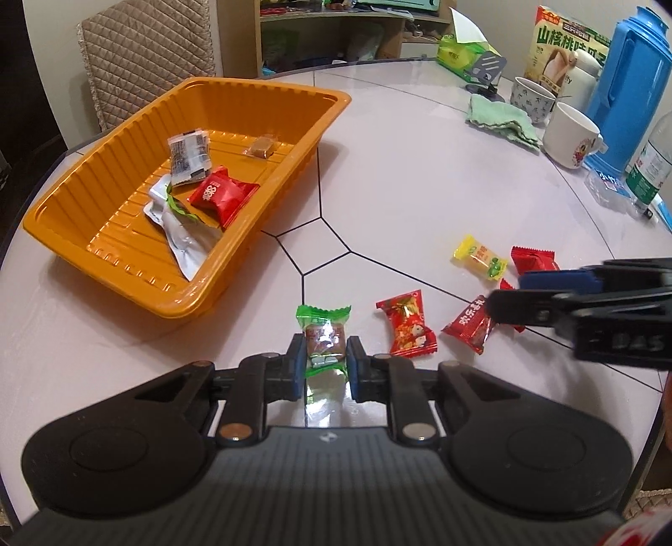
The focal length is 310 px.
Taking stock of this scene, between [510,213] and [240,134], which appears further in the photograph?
[240,134]

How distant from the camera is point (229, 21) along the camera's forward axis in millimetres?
814

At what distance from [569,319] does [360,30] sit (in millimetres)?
1393

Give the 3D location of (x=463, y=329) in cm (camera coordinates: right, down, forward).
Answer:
(9.4, 4.4, 20.1)

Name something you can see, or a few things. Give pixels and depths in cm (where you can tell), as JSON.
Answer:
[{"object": "ribbed orange plastic tray", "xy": [125, 269]}, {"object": "green-wrapped candy", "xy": [322, 338], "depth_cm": 14.7}, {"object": "white table", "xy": [420, 181], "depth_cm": 31.1}]

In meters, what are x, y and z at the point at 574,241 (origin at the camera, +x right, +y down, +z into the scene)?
(0.285, -0.028, 0.280)

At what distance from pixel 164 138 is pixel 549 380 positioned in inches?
17.50

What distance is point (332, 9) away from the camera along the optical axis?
81.7 cm

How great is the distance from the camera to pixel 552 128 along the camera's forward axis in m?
0.353

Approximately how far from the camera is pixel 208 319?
210 mm

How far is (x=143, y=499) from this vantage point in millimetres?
35

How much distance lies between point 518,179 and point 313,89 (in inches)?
10.75

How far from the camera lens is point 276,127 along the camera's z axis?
1.066ft

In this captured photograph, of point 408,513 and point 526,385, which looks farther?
point 526,385

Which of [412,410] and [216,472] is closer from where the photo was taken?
[216,472]

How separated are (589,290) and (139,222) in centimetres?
35.8

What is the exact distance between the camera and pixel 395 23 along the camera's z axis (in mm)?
923

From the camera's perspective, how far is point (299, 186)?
295 mm
